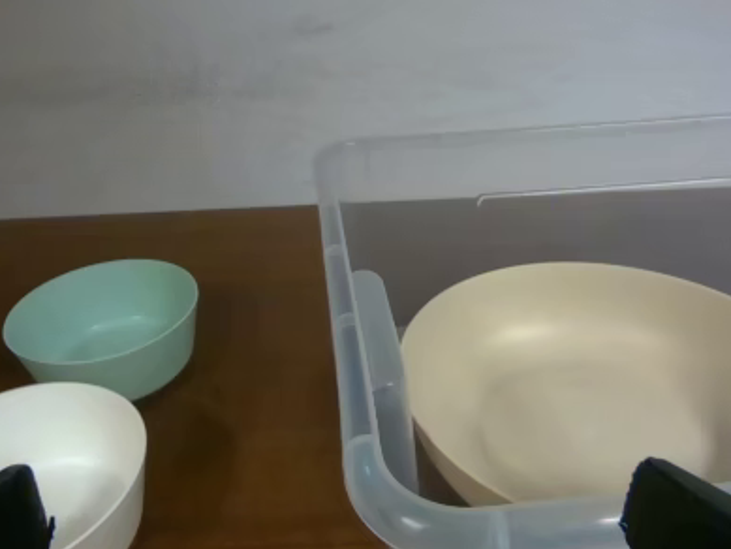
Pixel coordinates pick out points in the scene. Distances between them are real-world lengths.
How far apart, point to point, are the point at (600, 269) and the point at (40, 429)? roughly 32.7 cm
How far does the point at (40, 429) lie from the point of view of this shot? roughly 30.7 cm
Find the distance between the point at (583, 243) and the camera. roughly 40.2 cm
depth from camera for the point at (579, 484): roughly 28.5 cm
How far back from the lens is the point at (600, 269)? roughly 37.4 cm
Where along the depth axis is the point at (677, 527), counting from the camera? roughly 8.4 cm
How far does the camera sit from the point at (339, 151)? roughly 34.9 cm
